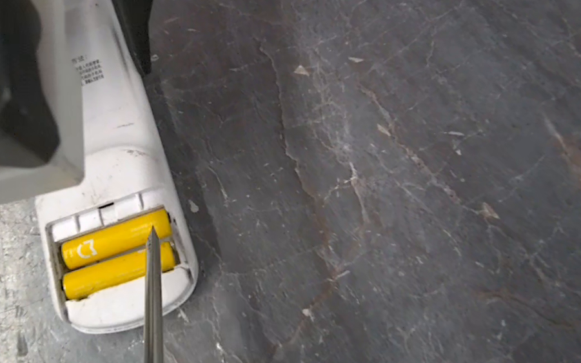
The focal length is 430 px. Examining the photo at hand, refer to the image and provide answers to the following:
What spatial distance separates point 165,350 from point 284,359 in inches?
1.75

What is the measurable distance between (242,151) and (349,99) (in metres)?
0.051

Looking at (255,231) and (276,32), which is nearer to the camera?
(255,231)

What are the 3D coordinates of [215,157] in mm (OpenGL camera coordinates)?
(-33, 10, -187)

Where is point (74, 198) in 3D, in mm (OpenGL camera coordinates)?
(-81, -6, -151)

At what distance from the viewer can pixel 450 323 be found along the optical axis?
0.183 metres

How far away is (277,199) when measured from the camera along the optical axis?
18.6 centimetres

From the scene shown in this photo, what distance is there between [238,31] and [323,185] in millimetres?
79

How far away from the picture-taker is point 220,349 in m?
0.165

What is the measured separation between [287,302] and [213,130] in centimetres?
7.4

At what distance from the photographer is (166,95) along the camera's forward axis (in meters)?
0.192

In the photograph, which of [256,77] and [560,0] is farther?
[560,0]

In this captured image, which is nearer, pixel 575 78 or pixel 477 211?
pixel 477 211

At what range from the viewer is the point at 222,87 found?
0.647 ft

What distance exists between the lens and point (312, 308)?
0.575 feet

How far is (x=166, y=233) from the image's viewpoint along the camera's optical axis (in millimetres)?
156

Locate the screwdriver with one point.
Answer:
(153, 316)

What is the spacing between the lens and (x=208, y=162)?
0.186 meters
